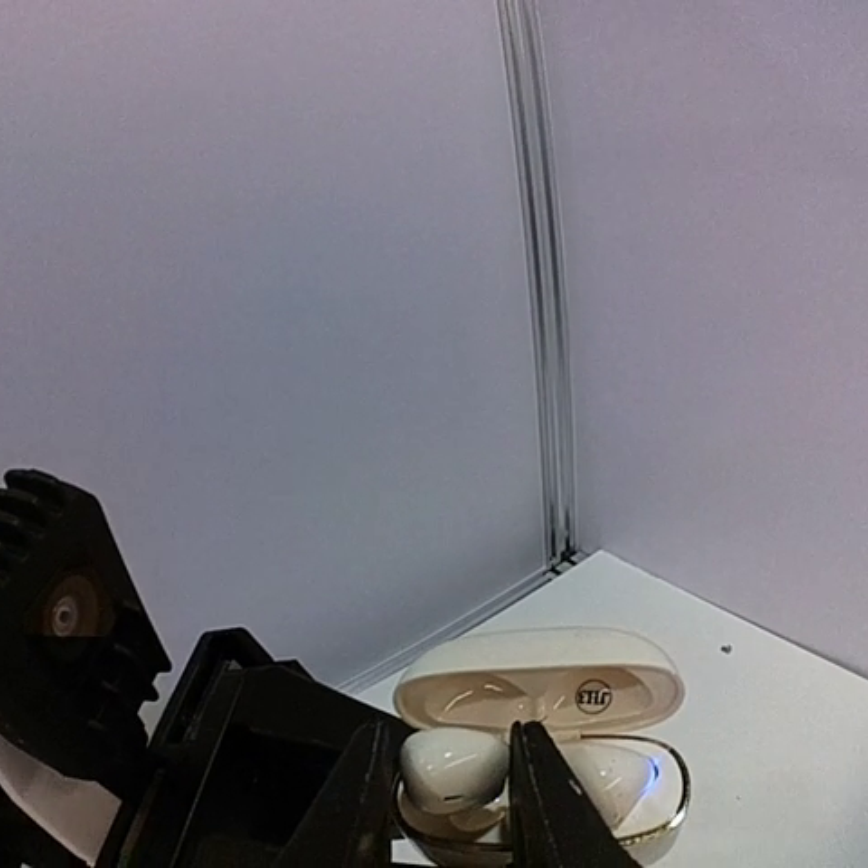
What is the forward (approach-axis) distance from the jaw tips to the case at pixel (595, 682) in centimeters?
-> 1.4 centimeters.
Calculate the end-effector-frame translation, excluding approach, that aligns the gripper with the case at pixel (595, 682).
a) left: 2.8 centimeters; up: 0.0 centimeters
b) right: 2.8 centimeters; up: 0.0 centimeters
-> b) right: 2.8 centimeters; up: 0.0 centimeters
In the hand cam, gripper up or down to aim squarely at the white earbud at pixel (615, 776)?
a) up
b) down
-> b) down
